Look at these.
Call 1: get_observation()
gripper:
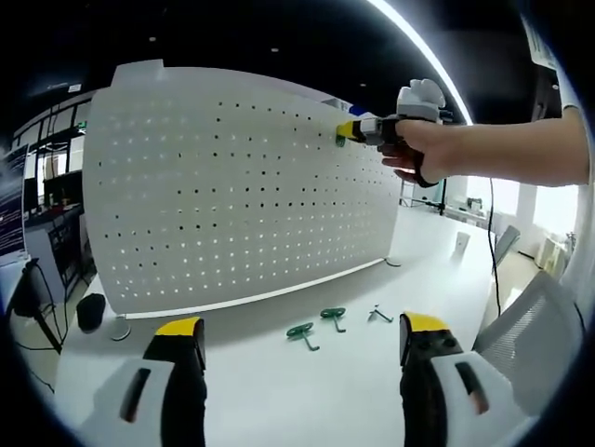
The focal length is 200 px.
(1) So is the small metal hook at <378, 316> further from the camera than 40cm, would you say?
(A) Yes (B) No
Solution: B
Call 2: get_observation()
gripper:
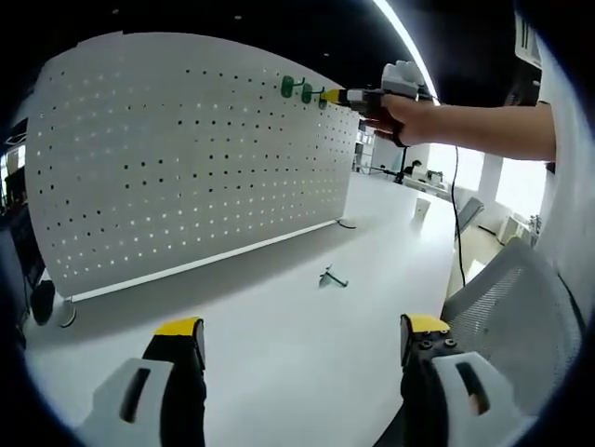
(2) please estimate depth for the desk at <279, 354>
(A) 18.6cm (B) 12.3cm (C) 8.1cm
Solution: A
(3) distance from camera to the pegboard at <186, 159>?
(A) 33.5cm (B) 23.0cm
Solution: B
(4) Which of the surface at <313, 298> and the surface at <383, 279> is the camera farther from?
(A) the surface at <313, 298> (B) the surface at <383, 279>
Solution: B
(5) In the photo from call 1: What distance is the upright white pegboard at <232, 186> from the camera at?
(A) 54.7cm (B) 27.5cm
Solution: B
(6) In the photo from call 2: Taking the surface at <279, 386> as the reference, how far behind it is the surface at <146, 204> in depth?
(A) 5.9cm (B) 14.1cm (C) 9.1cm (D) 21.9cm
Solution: A
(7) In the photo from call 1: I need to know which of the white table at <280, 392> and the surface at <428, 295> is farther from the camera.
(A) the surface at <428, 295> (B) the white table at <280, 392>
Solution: A
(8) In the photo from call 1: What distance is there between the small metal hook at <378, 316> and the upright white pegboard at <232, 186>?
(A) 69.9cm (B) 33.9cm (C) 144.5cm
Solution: B
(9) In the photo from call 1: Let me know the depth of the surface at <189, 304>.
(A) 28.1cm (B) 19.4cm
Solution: A
